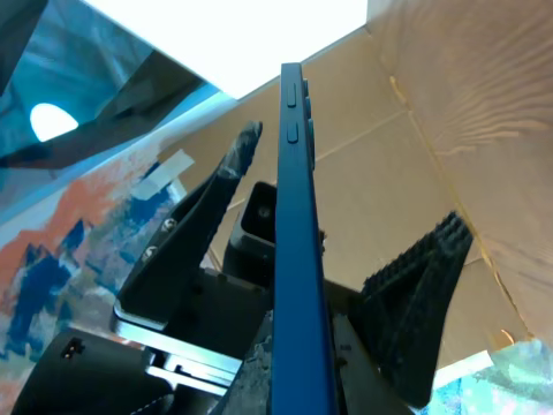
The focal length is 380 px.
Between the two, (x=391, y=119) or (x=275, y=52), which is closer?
(x=275, y=52)

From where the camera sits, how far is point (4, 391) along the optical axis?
1.170m

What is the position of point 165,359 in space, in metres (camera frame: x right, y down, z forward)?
(-0.042, 0.058, 0.145)

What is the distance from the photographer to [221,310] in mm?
162

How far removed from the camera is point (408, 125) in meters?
0.856

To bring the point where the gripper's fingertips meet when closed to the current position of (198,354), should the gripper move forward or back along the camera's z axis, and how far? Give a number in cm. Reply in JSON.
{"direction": "forward", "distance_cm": 4.5}

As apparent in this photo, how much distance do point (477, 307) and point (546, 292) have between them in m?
0.301

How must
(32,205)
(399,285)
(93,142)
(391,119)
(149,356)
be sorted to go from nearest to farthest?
1. (149,356)
2. (399,285)
3. (391,119)
4. (93,142)
5. (32,205)

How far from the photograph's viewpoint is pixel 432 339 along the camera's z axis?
146 mm

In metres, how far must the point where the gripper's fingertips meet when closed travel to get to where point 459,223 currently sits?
0.091

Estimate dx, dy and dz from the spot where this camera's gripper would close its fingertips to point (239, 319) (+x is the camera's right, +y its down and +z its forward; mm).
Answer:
(-20, 14, 67)

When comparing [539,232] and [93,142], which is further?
[93,142]

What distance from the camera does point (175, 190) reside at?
0.996m

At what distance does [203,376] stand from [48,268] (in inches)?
45.24

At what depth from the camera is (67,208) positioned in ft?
3.548

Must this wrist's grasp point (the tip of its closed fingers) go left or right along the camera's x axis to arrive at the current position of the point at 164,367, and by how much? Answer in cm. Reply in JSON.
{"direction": "left", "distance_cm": 4.7}

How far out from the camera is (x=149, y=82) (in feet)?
3.084

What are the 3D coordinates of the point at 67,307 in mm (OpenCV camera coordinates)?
(-595, 284, 1089)

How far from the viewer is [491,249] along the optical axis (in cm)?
77.4

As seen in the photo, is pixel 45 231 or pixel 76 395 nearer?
pixel 76 395

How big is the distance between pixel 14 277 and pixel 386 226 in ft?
3.558

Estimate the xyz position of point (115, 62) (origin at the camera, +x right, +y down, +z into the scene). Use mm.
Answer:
(-364, -329, 861)

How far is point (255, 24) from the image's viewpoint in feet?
2.236

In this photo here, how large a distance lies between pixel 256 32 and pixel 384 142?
381 millimetres

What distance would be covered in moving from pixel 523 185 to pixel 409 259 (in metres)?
0.386

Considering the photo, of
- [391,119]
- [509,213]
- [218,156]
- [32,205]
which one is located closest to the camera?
[509,213]

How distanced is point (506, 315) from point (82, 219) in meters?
1.124
